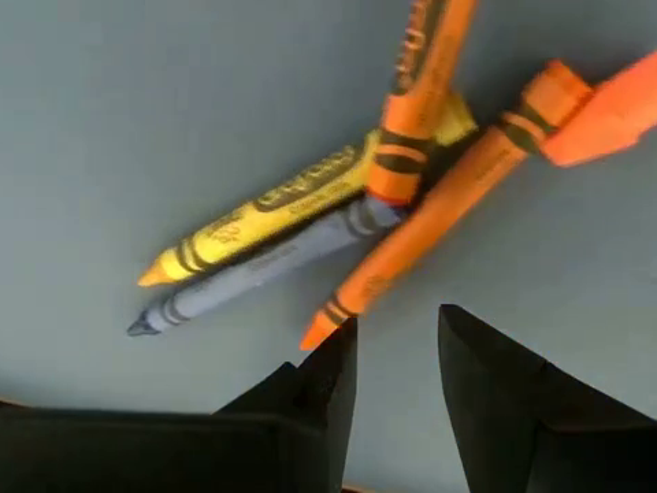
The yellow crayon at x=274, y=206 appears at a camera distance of 10 centimeters.
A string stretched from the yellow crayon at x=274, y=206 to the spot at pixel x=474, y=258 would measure 5 centimeters.
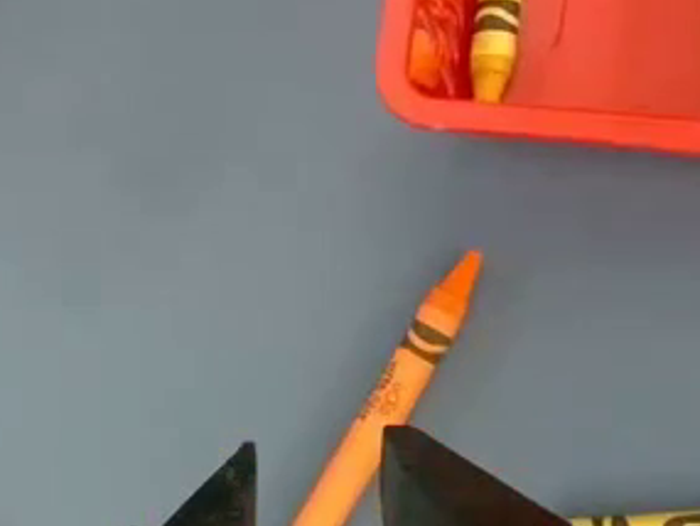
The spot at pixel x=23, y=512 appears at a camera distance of 18 centimeters.
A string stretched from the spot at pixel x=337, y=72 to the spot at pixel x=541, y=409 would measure 8 centimeters.
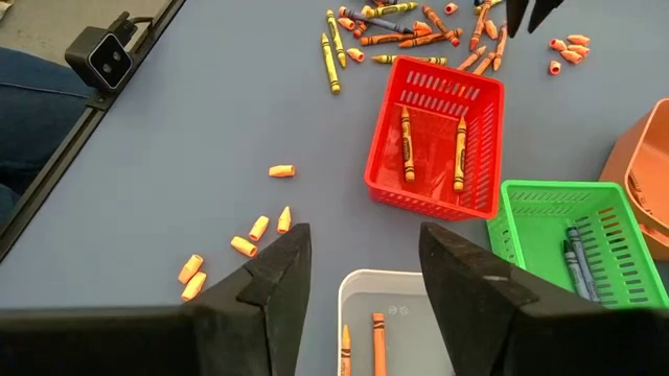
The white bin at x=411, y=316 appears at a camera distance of 29 centimeters.
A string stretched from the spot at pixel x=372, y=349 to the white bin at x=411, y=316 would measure 4 centimeters.
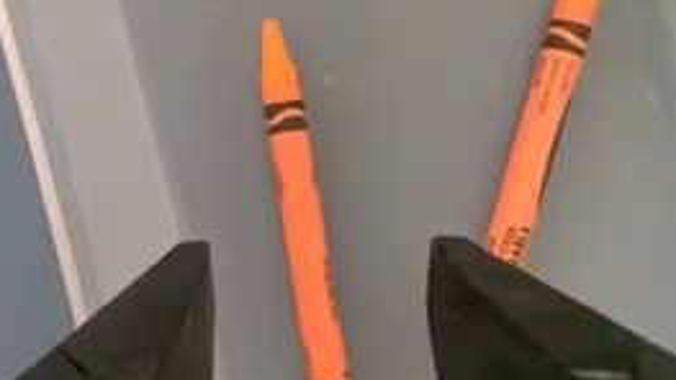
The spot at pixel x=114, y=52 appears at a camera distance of 18 centimeters.
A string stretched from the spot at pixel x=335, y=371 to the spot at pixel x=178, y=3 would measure 9 centimeters.
